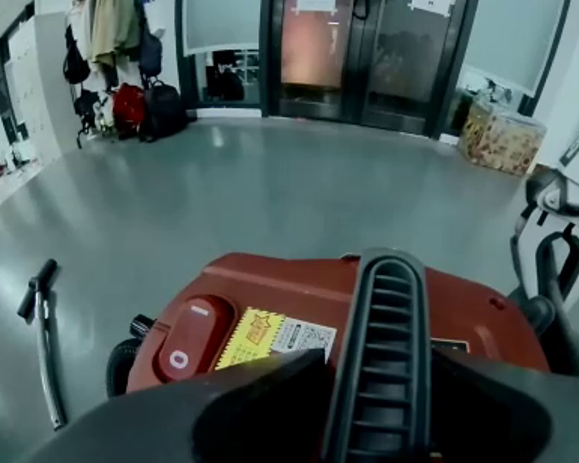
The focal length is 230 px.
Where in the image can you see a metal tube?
(42, 354)

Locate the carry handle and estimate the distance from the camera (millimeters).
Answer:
[381,293], 96 millimeters

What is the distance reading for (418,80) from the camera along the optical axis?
156.7 cm

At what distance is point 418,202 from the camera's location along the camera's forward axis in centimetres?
99.9

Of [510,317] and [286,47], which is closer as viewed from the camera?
[510,317]

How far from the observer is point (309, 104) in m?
2.07

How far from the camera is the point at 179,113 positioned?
6.472ft

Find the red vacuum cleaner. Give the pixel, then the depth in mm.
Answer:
[486,332], 94 mm

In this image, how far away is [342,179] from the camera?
118.8cm

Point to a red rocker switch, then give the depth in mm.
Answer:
(187,338), 125 mm

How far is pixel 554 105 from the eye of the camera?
3.310 ft

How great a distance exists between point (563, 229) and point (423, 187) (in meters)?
1.15

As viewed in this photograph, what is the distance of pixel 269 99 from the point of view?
83.91 inches

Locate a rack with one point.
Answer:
(112, 23)

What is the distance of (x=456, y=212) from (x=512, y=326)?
3.549 feet

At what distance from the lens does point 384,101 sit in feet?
5.92

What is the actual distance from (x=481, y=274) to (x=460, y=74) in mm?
1928

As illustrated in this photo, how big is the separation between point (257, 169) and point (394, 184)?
0.78 meters

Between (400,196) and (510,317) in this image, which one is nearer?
(510,317)

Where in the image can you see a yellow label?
(256,335)

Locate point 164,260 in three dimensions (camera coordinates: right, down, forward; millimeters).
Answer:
(-449, 100, 824)

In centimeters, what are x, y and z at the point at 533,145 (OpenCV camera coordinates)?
(188.1, -75.4, 106.5)

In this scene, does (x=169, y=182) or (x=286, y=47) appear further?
(x=286, y=47)
